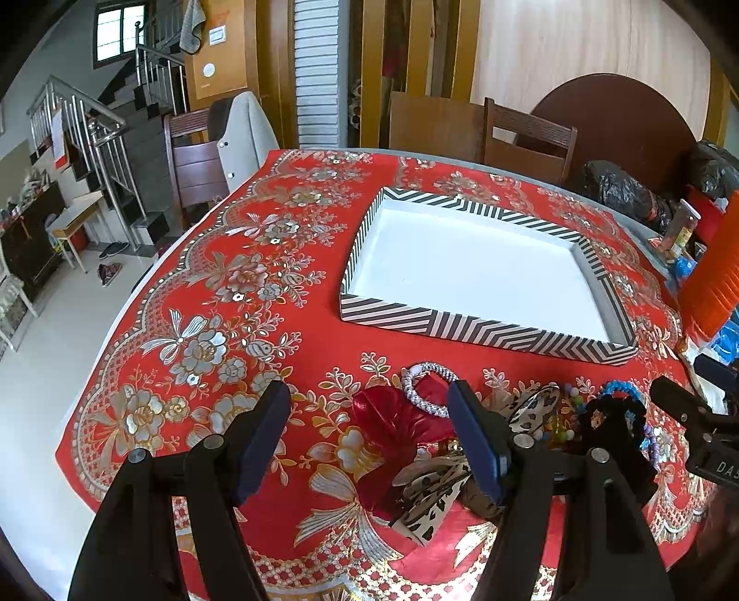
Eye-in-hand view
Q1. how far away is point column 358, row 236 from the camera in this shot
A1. 29.6 cm.

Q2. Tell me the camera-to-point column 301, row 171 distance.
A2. 53.2 cm.

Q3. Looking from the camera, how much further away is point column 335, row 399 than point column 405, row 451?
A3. 4.4 cm.

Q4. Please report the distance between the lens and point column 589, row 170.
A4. 67.3 cm.

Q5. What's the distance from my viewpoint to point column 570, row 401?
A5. 20.5 cm.

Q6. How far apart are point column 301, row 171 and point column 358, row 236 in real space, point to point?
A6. 33.2 cm.

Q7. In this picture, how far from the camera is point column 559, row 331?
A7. 26.1 cm.

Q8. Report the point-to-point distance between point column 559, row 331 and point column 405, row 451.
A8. 21.9 cm.

